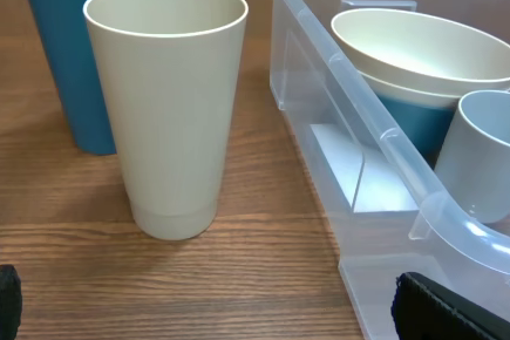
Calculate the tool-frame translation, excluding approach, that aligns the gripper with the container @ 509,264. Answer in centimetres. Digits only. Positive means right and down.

[10.4, 2.1]

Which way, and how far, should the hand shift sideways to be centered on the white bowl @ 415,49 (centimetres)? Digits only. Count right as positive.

22.6

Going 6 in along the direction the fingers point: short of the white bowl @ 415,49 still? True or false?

true

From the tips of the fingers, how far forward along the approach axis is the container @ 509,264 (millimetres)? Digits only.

29

